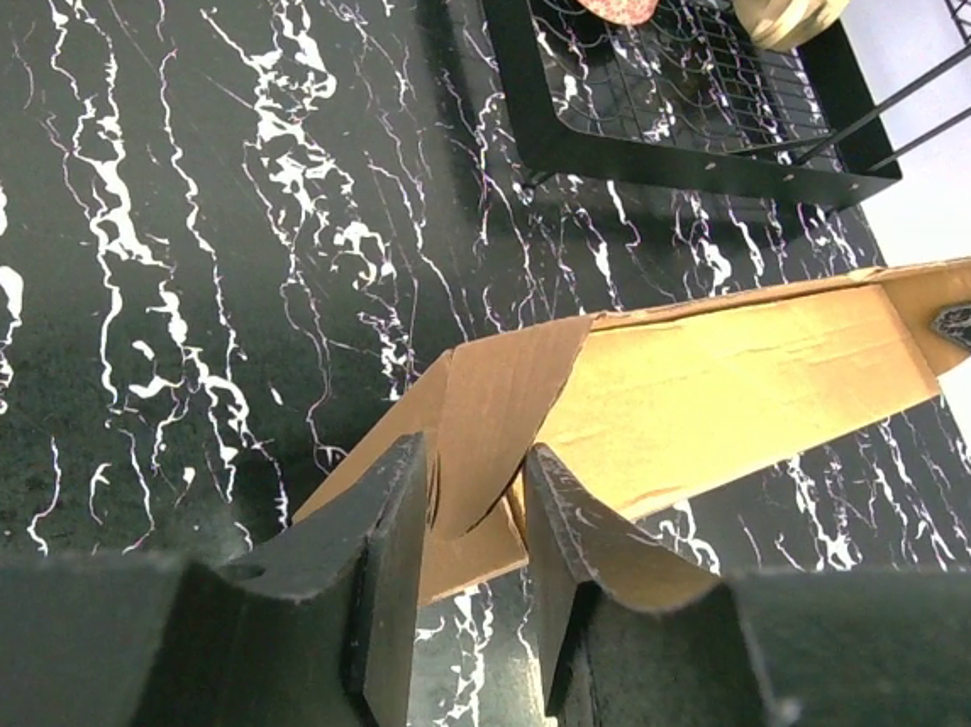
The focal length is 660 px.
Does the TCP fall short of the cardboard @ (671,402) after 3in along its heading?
no
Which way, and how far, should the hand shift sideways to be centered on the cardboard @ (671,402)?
I'd say 6.3cm right.
